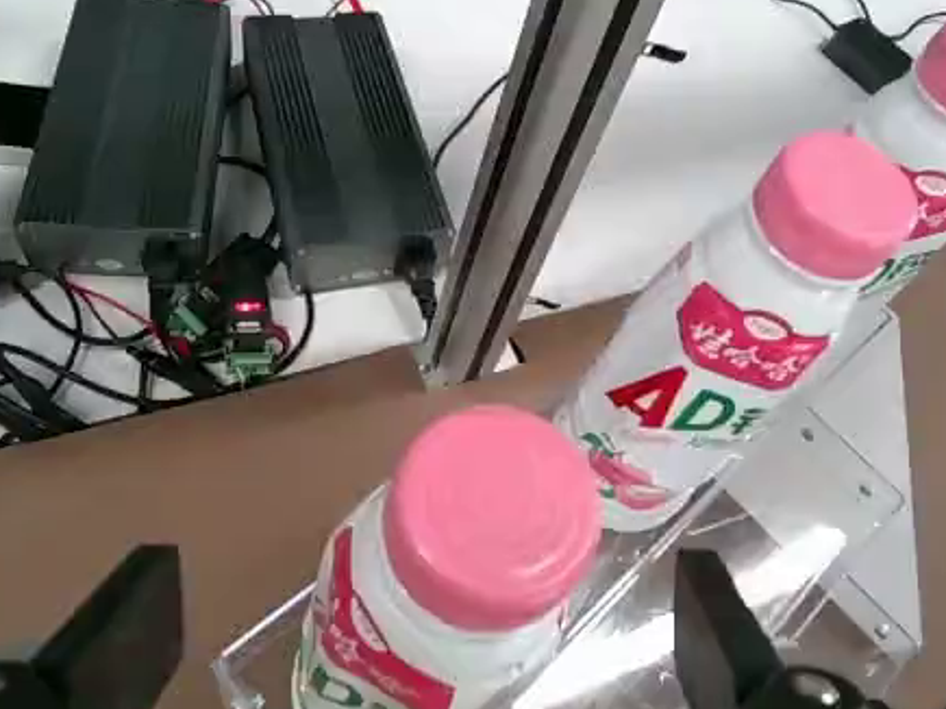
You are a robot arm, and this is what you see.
tool tip to the end bottle at (x=455, y=601), distance please The fingertips are 0.4in from the end bottle at (x=455, y=601).
